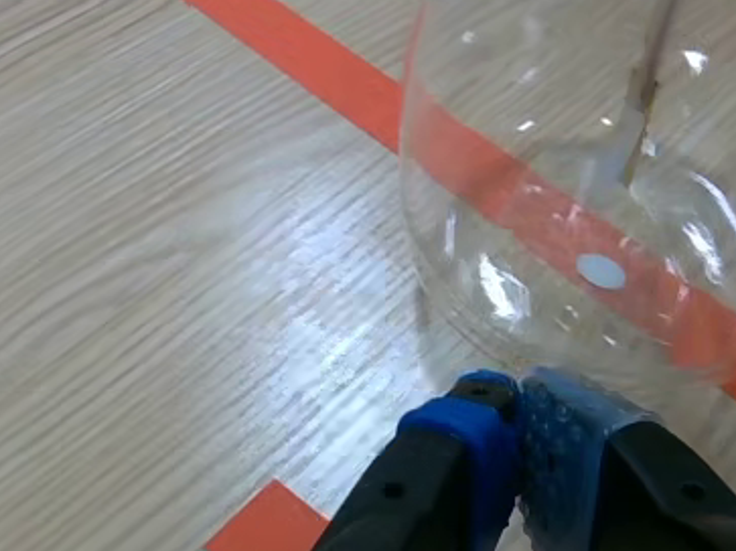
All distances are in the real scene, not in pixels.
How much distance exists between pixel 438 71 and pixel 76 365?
127 mm

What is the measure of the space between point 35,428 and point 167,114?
9.6 cm

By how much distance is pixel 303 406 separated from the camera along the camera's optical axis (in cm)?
17.5

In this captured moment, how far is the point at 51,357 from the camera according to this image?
0.188 m

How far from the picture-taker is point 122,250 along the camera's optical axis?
0.205 meters

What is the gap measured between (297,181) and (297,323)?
44 mm

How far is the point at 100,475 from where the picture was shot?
0.556ft

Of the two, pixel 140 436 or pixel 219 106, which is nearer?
pixel 140 436

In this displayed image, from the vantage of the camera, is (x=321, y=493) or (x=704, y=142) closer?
(x=321, y=493)

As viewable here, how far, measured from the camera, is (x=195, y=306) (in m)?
0.193

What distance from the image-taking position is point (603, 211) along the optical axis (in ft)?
0.658

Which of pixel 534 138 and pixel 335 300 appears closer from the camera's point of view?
pixel 335 300

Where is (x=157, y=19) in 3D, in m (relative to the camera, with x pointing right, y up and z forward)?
(-0.062, 0.076, 0.259)

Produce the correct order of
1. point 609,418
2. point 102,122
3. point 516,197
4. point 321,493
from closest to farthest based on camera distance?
1. point 609,418
2. point 321,493
3. point 516,197
4. point 102,122

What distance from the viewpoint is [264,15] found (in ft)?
0.843

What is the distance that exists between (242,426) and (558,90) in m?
0.130

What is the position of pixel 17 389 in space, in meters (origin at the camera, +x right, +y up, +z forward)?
(-0.077, -0.026, 0.184)

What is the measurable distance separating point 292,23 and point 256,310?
0.342 feet

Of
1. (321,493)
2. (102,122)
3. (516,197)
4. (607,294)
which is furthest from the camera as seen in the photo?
(102,122)

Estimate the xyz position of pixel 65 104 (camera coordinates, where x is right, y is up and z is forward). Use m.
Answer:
(-0.083, 0.047, 0.239)

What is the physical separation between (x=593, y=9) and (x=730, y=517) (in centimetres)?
19.0

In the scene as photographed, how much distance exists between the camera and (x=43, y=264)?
20.5cm

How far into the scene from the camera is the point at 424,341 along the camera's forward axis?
182mm
